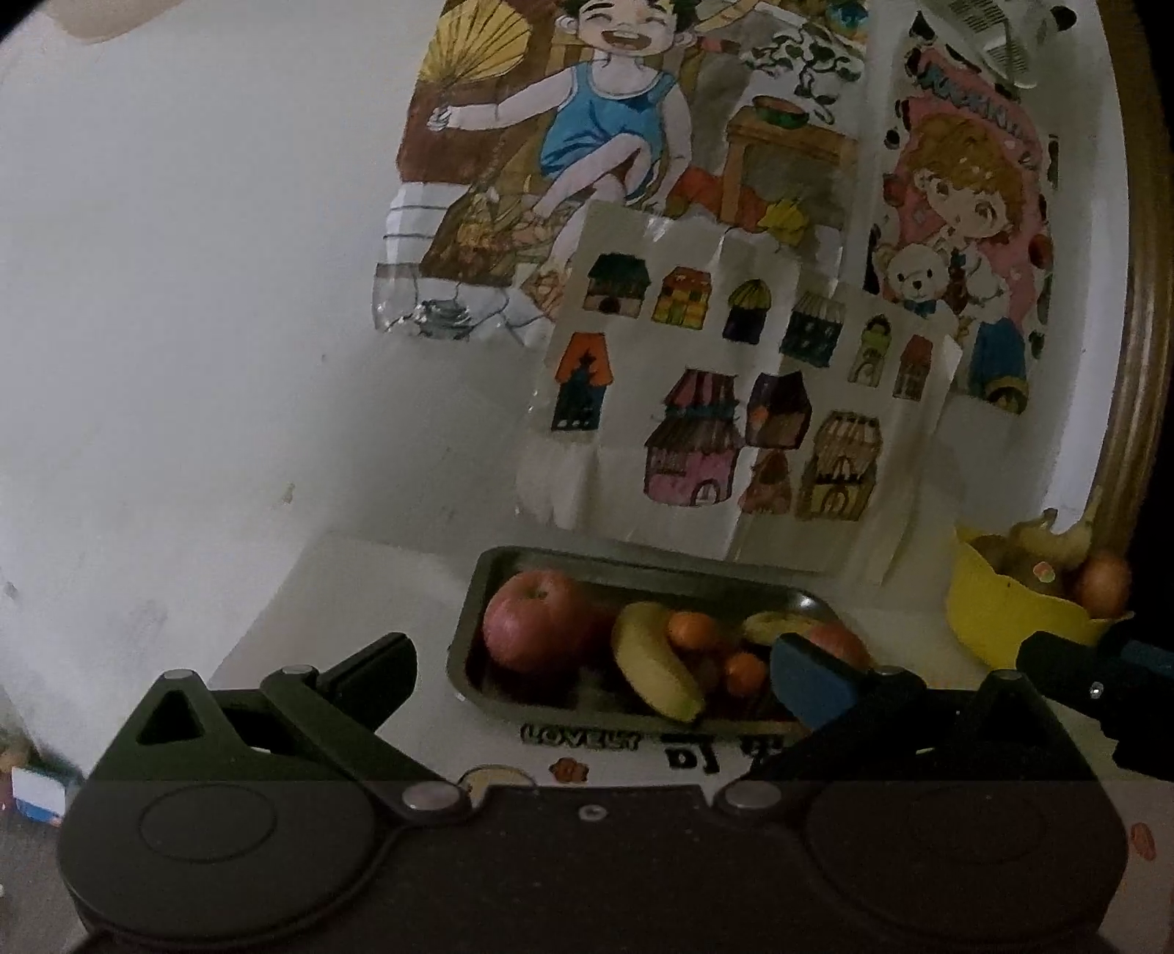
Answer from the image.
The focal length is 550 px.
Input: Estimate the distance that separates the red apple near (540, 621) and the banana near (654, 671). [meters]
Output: 0.071 m
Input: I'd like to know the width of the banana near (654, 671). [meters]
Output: 0.033 m
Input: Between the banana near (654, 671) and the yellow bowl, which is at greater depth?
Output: the yellow bowl
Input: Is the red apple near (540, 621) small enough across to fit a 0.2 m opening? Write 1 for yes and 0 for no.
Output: 1
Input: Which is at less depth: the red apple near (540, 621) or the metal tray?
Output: the red apple
